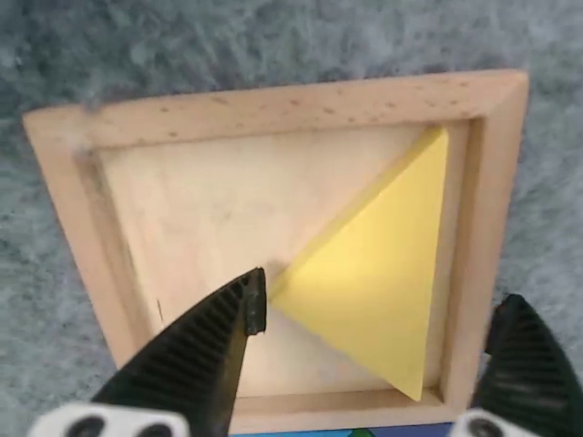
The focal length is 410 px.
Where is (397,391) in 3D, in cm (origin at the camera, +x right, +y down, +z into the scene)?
(4.6, 7.4, 17.2)

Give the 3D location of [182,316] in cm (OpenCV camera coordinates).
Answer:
(-2.5, 2.5, 10.2)

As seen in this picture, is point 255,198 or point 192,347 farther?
point 255,198

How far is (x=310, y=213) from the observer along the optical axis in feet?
0.452

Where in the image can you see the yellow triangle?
(383, 272)

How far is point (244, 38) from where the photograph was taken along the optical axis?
0.115 metres

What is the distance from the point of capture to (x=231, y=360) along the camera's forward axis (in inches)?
3.82

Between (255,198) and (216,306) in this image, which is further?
(255,198)

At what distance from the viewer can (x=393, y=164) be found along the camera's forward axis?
13.0 cm

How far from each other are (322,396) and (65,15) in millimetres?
160

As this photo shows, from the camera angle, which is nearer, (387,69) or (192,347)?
(192,347)

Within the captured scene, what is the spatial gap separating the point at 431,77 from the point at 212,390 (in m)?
0.097

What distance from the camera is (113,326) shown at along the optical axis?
0.146m

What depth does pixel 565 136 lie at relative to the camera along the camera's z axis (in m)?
0.129

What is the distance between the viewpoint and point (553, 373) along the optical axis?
86 millimetres

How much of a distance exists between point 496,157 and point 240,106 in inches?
3.05

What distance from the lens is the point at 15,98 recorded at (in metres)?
0.119

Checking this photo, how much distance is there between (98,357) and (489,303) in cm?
14.6
